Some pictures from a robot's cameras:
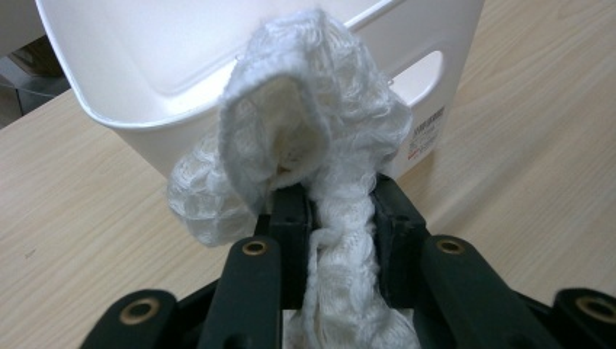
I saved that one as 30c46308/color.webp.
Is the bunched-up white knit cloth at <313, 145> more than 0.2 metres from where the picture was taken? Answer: no
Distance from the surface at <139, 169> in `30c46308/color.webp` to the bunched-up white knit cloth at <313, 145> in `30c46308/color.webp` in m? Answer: 0.26
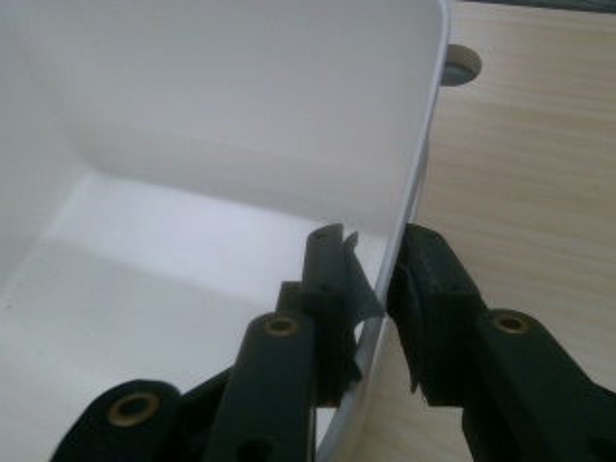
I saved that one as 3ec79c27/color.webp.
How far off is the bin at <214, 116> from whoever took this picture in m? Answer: 0.26
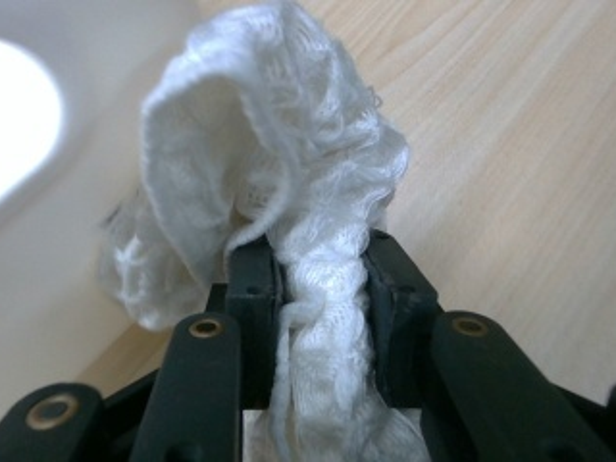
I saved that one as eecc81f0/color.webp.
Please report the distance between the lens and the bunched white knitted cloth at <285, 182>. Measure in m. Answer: 0.08
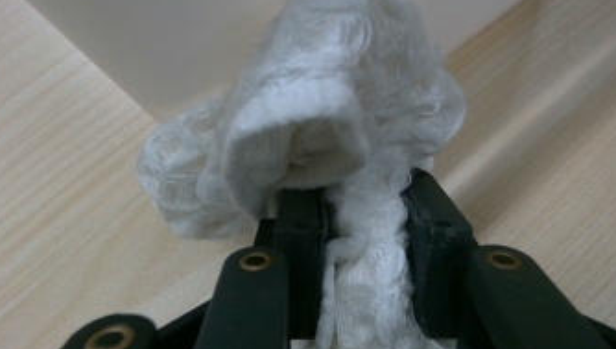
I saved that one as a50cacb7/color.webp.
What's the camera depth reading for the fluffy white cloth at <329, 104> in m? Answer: 0.07
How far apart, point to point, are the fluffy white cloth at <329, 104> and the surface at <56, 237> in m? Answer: 0.14
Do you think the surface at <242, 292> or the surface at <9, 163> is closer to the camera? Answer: surface at <242, 292>
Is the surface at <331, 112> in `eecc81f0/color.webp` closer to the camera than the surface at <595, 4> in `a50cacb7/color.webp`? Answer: yes
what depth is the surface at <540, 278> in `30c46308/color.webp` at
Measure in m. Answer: 0.18
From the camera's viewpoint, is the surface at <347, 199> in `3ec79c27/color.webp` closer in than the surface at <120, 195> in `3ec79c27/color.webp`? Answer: yes
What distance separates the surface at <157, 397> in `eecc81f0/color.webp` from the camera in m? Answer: 0.05
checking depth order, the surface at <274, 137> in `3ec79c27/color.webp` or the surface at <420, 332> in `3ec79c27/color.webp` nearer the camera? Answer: surface at <420, 332> in `3ec79c27/color.webp`
